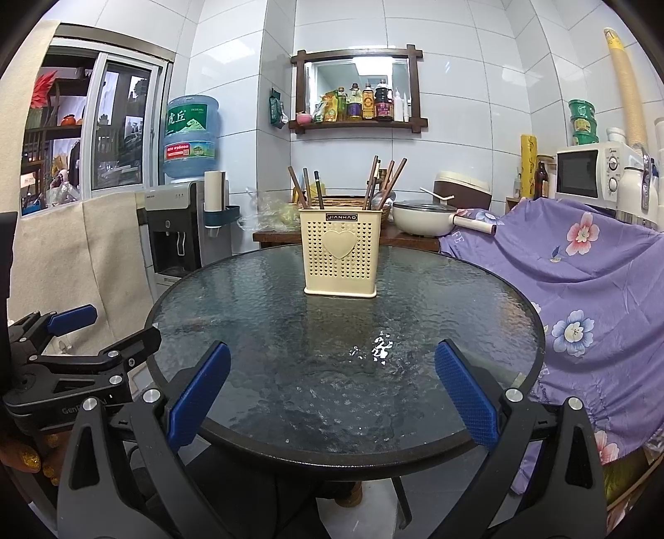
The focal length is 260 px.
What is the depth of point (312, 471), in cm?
15.3
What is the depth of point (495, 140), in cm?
110.7
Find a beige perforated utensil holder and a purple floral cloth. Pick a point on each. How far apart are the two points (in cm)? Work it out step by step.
Beige perforated utensil holder: pixel (340, 238), depth: about 43.1 cm
Purple floral cloth: pixel (531, 249), depth: about 70.5 cm
Offset in the image plane: about 69.7 cm
Depth offset = 70.5 - 43.1 = 27.4 cm
Total distance = sqrt(offset in the image plane^2 + depth offset^2) = sqrt(69.7^2 + 27.4^2) = 74.9 cm
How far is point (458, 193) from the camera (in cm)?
103.9
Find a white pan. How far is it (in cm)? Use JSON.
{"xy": [418, 217], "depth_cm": 93.6}
